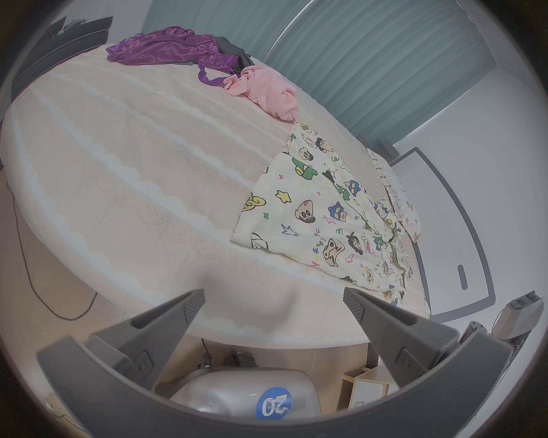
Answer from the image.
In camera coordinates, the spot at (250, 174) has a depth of 19 centimeters.
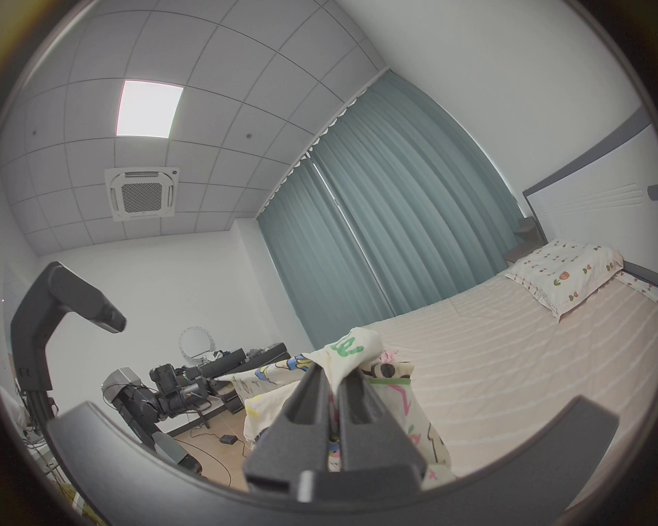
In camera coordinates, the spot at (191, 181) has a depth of 184 centimeters.
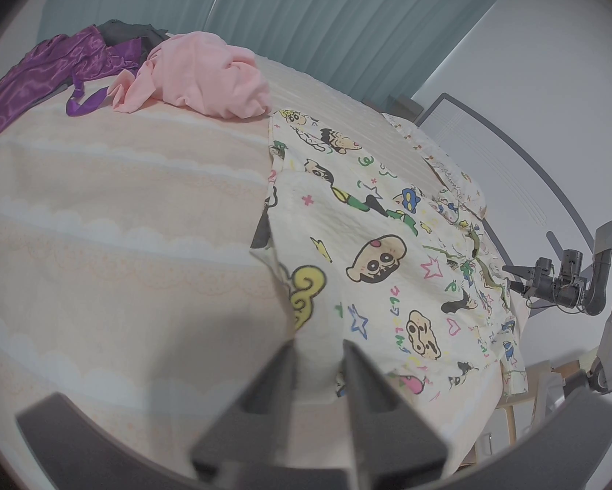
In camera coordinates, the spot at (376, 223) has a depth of 13 centimeters.
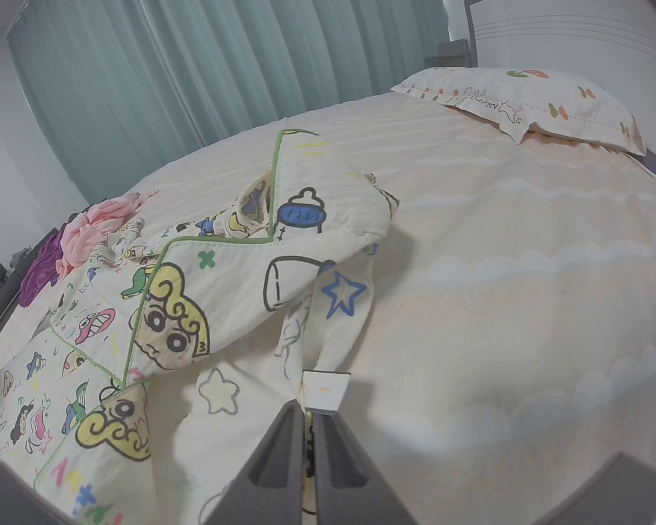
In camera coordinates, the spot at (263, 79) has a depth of 111 centimeters.
